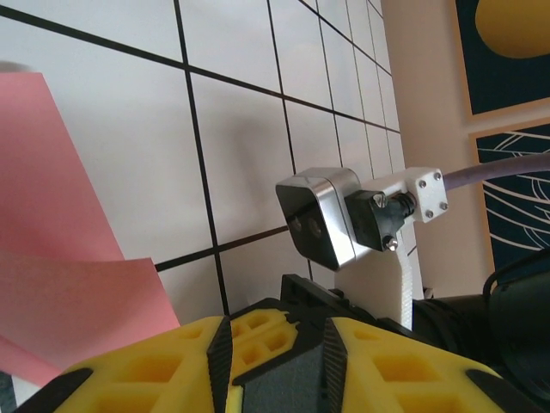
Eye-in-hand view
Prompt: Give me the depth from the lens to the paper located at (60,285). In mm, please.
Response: 118 mm

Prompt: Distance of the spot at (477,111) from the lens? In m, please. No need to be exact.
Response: 0.59 m

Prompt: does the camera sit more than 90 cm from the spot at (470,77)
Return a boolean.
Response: false

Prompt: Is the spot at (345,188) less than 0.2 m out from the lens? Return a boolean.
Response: true

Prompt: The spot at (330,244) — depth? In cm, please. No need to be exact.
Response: 14 cm

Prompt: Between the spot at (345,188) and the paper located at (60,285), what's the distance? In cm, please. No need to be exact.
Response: 11 cm

